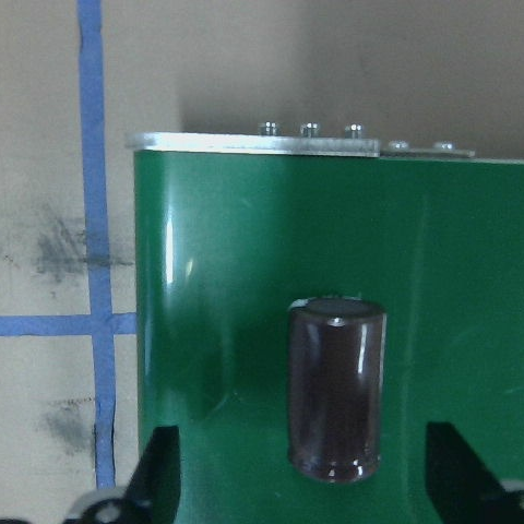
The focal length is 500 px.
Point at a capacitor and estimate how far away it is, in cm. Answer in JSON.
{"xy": [336, 390], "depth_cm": 16.5}
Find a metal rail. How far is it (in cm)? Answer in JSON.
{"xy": [268, 141], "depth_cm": 16.3}
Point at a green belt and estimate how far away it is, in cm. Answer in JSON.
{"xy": [497, 284], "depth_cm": 17.8}
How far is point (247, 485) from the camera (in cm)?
18.3
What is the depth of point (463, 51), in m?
0.228
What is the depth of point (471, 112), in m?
0.233
